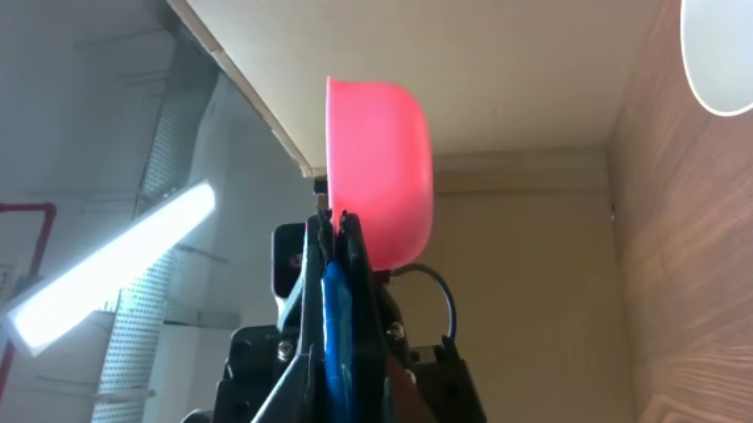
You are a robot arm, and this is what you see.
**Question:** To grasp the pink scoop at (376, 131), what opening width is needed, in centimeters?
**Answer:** about 3.2cm

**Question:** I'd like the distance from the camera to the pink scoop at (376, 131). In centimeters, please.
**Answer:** about 12.8cm

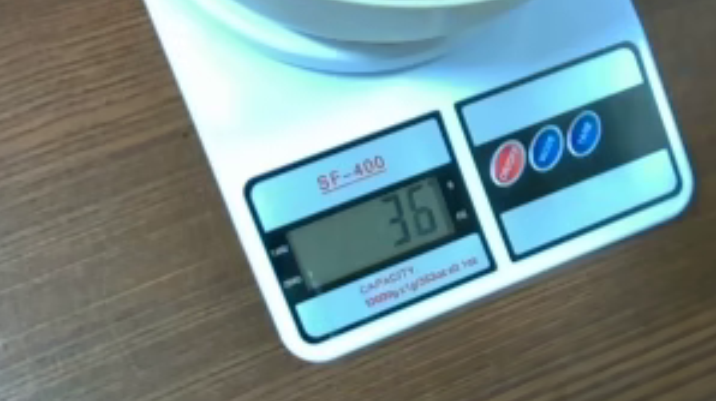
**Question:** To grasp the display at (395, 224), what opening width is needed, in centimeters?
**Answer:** about 1.9cm

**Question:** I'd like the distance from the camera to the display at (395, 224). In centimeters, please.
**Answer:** about 25.1cm

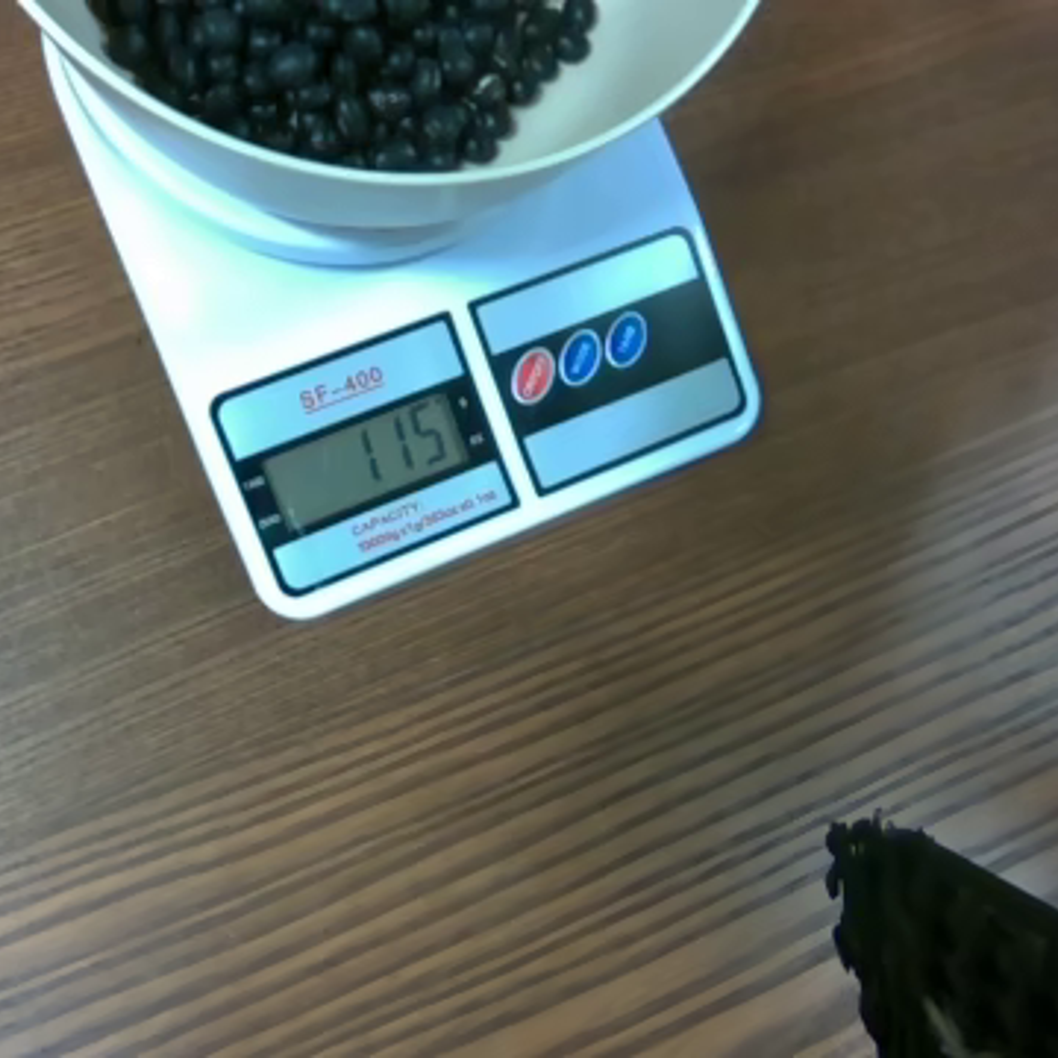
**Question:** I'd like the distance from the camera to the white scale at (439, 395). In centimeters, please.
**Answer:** about 25.3cm

